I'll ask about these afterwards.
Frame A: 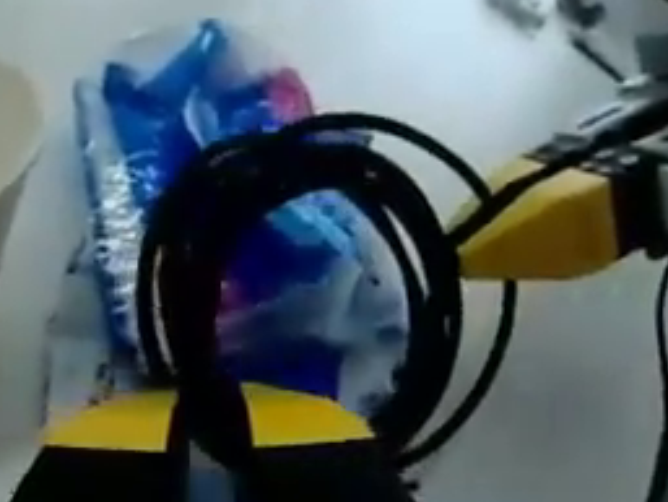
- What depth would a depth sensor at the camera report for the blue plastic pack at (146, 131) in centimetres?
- 19.7 cm
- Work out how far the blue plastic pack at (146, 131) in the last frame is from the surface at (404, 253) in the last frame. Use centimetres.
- 10.8 cm
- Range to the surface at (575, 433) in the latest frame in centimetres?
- 25.4 cm
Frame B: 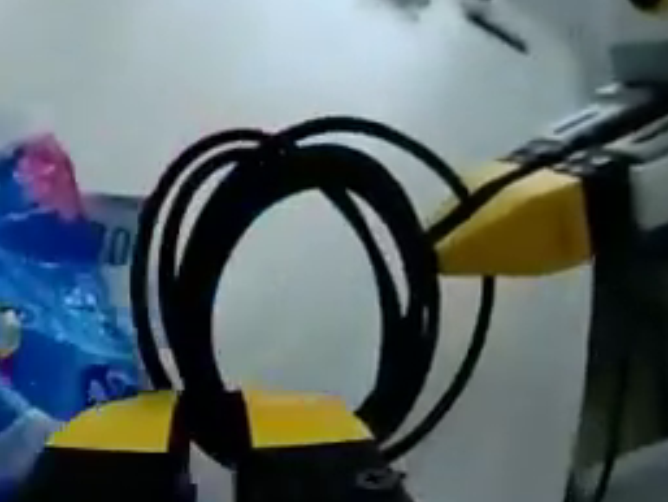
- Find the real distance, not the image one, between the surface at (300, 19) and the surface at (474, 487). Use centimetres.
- 47.0 cm
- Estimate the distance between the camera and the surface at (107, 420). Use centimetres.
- 9.3 cm
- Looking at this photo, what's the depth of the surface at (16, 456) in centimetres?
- 12.0 cm
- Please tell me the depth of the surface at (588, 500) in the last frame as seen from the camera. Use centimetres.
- 24.9 cm
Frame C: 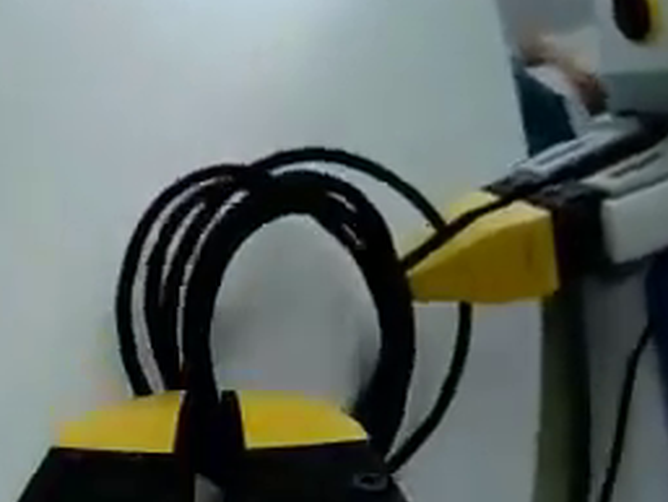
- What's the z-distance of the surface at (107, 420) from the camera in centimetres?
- 9.6 cm
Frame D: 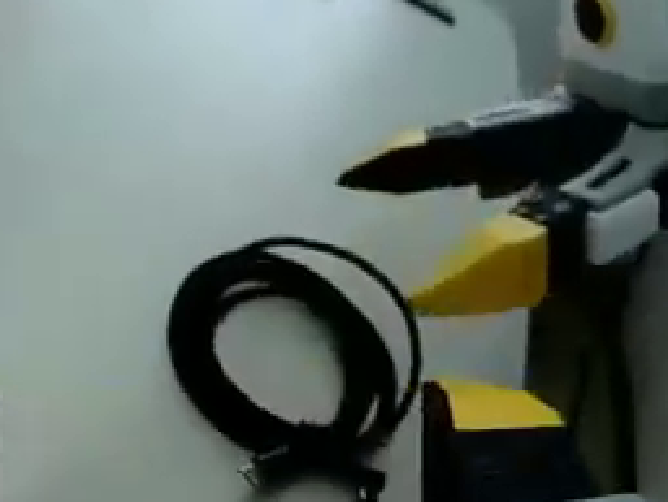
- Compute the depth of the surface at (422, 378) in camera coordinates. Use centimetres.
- 27.8 cm
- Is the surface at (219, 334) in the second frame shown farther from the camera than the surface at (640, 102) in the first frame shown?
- yep
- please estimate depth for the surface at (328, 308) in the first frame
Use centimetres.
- 18.7 cm
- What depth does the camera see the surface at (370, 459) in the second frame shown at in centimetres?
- 8.5 cm
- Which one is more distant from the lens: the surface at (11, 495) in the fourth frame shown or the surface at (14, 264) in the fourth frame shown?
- the surface at (14, 264) in the fourth frame shown
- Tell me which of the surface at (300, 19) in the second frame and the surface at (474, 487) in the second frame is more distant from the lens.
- the surface at (300, 19) in the second frame
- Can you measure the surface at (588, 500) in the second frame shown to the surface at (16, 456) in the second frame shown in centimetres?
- 26.4 cm
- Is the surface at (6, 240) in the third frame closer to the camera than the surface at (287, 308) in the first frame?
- yep
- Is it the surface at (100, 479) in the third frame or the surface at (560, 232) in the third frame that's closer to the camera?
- the surface at (100, 479) in the third frame
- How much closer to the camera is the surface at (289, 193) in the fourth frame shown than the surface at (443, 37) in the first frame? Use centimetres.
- 22.6 cm
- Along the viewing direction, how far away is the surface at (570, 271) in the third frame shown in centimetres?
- 16.3 cm
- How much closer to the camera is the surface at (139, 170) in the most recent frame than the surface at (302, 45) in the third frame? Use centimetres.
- 6.7 cm
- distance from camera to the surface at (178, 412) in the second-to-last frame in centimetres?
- 10.5 cm
